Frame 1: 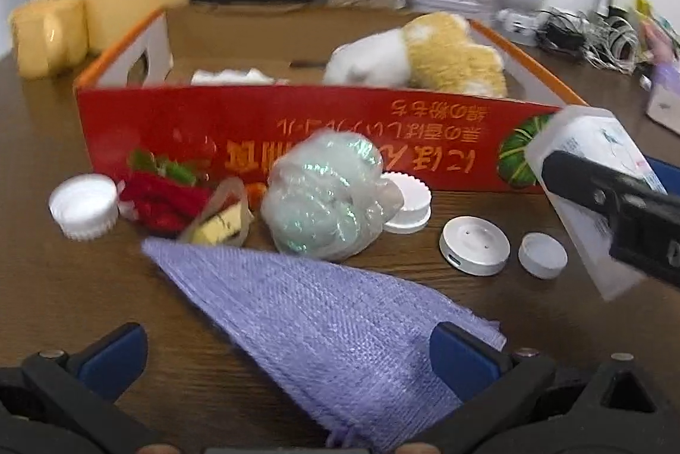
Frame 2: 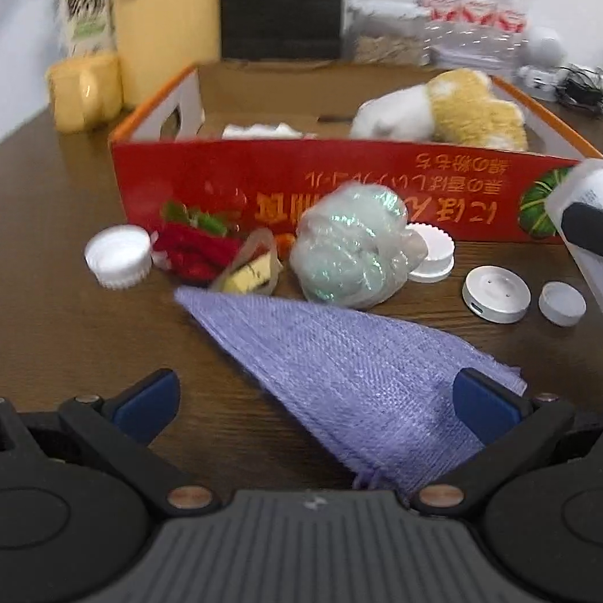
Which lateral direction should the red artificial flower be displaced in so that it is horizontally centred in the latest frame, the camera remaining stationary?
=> right
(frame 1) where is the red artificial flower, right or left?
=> left
